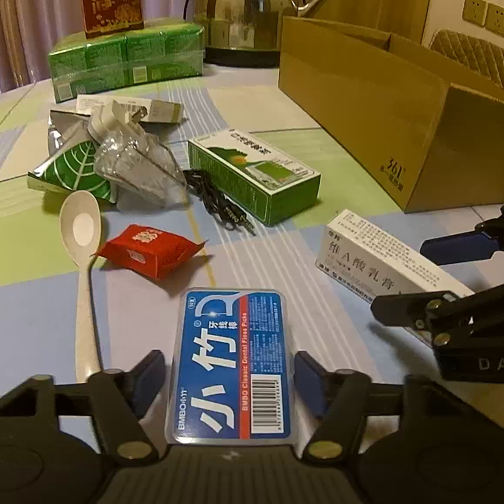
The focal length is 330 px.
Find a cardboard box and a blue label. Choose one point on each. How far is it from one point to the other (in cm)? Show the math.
Cardboard box: at (441, 136), depth ≈ 20.4 cm
Blue label: at (230, 392), depth ≈ 12.7 cm
Difference in the image plane ≈ 23.3 cm
Depth difference = 20.4 − 12.7 = 7.7 cm
Straight-line distance = √(difference in the image plane² + depth difference²) = √(23.3² + 7.7²) = 24.5 cm
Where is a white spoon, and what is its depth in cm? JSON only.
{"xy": [80, 215], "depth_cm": 23.2}
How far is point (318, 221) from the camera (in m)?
0.26
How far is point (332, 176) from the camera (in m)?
0.30
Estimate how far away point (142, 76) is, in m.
0.46
